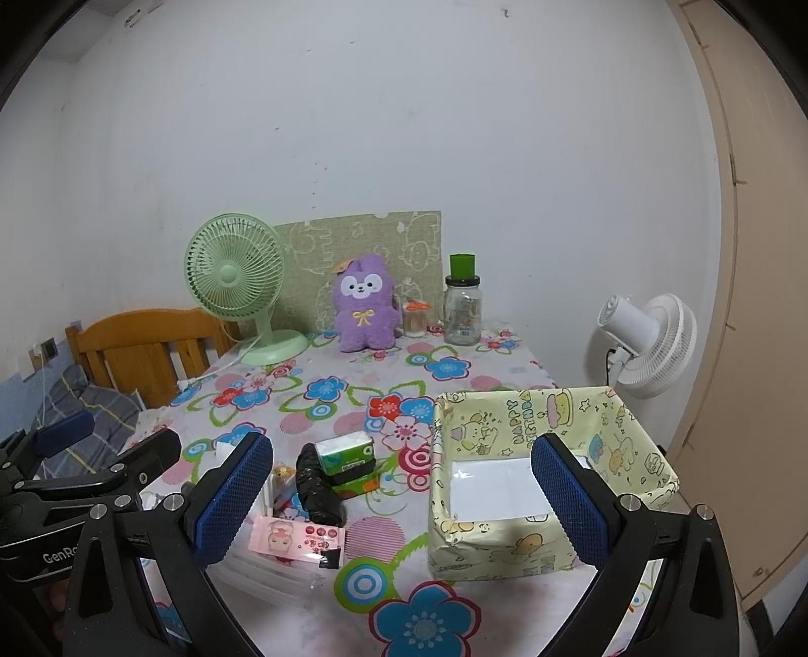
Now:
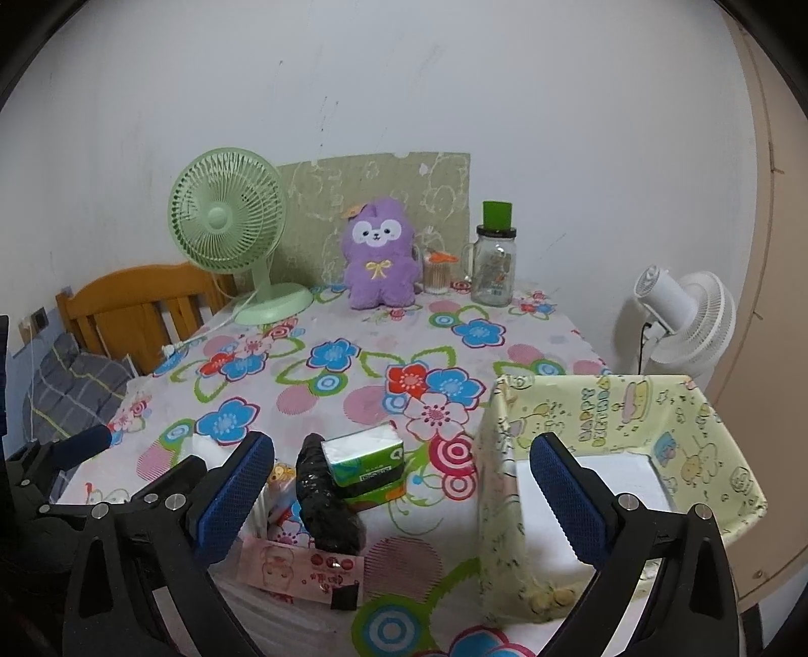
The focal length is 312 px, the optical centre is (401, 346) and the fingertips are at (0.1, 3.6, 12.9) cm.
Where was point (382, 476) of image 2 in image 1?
[359, 468]
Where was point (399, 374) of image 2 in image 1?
[378, 402]
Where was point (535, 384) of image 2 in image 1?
[467, 398]
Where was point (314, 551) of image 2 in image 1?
[308, 524]
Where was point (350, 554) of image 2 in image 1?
[335, 526]
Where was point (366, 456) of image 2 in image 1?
[346, 451]
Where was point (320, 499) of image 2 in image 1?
[313, 482]
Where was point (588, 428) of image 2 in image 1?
[519, 432]
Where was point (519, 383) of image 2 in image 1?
[454, 398]
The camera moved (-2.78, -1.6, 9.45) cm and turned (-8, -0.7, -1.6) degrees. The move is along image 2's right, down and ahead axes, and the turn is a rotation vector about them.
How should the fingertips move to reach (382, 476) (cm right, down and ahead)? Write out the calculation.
In image 1: (359, 468)
Lens distortion: small
Corrected for the turn = (359, 468) rotated by (8, 0.7, 1.6) degrees = (362, 419)
Parallax in y = 419 - 476 = -57 px
Pixels from centre = 419 - 346 = 73 px
Depth = (focal length · move down - pixels from centre · move ahead) / parallax = (312 · (-1.6) - 73 · 9.45) / (-57) = (-499.2 - 689.85) / (-57) = -1189.05 / (-57) = 20.9 cm
Right of the camera ≈ -1.4 cm
Down from the camera ≈ 9.3 cm
From the fingertips = (right, down, depth) - fingertips = (-1.4, 9.3, 20.9) - (0.1, 3.6, 12.9) = (-1.5, 5.7, 8.0) cm
Between the fingers? no
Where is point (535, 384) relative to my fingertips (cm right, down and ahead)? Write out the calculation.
In image 1: (467, 398)
Lens distortion: too large to triangulate
Depth by eye ≈ 20.6 cm
Right of the camera ≈ 9.5 cm
Down from the camera ≈ 2.7 cm
From the fingertips = (right, down, depth) - fingertips = (9.5, 2.7, 20.6) - (0.1, 3.6, 12.9) = (9.4, -0.9, 7.7) cm
Between the fingers? no
